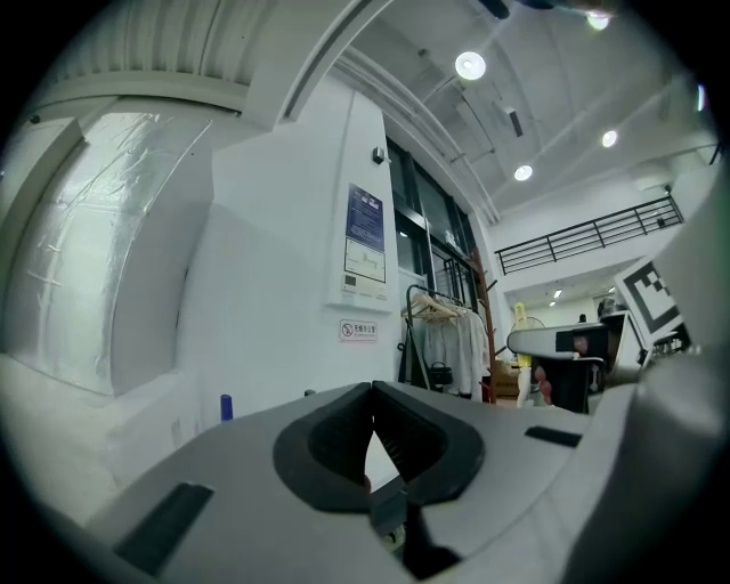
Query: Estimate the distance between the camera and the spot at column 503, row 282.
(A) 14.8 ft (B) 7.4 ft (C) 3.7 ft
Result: (A) 14.8 ft
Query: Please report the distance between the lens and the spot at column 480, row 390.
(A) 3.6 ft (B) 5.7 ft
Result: (A) 3.6 ft
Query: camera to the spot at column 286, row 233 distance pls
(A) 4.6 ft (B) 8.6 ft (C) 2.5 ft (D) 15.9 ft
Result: (C) 2.5 ft
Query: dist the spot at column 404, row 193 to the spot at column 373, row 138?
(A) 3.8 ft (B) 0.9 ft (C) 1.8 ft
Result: (A) 3.8 ft
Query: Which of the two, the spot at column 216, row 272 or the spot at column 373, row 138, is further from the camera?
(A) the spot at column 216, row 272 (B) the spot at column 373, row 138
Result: (B) the spot at column 373, row 138
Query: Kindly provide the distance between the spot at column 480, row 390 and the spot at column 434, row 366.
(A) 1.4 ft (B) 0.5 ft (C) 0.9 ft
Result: (A) 1.4 ft
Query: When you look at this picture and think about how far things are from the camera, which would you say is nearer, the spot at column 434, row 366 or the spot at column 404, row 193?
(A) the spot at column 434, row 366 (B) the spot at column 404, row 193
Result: (A) the spot at column 434, row 366
